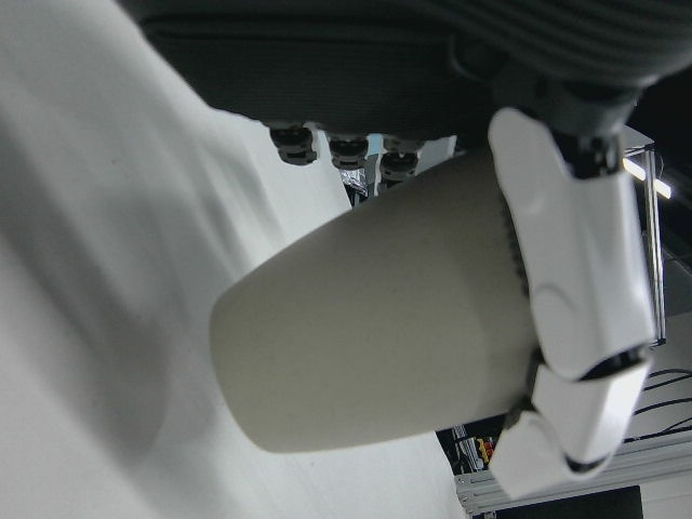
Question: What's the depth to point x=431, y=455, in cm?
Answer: 65.0 centimeters

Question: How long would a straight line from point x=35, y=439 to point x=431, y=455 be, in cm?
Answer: 61.1 centimeters

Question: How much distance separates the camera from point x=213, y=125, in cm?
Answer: 25.3 centimeters

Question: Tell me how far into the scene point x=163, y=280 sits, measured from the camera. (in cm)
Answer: 17.3 centimeters

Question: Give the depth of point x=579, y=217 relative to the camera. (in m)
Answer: 0.072 meters

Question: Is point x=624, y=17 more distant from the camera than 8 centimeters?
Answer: No

